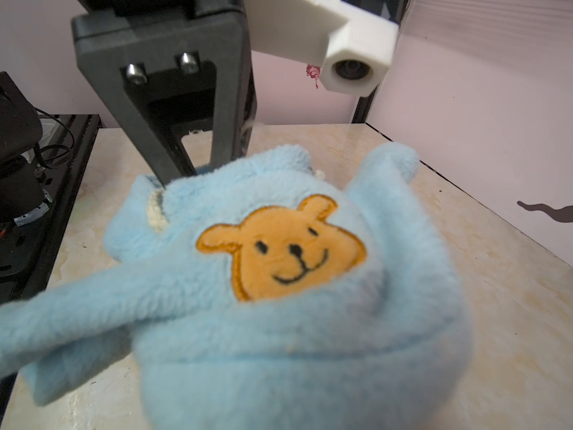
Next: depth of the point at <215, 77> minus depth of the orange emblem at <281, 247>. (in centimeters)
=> Approximately 3.3cm.
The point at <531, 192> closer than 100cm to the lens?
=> Yes.
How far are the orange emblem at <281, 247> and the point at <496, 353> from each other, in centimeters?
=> Approximately 34.4cm.
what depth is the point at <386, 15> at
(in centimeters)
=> Approximately 10.9cm.
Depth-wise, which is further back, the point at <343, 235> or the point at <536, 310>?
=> The point at <536, 310>.
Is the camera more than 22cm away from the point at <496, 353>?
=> Yes.
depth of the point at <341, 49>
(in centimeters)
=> Approximately 10.7cm.
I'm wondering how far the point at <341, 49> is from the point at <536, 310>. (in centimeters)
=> Approximately 41.8cm.
